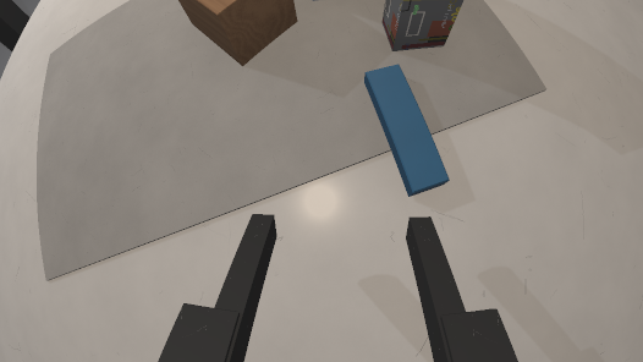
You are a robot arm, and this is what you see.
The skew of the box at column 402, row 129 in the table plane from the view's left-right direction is 73 deg.
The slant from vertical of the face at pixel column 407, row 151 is 90 deg.
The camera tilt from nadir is 14 deg.
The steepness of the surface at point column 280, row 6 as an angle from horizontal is 90 deg.
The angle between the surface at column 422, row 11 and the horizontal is 90 deg.
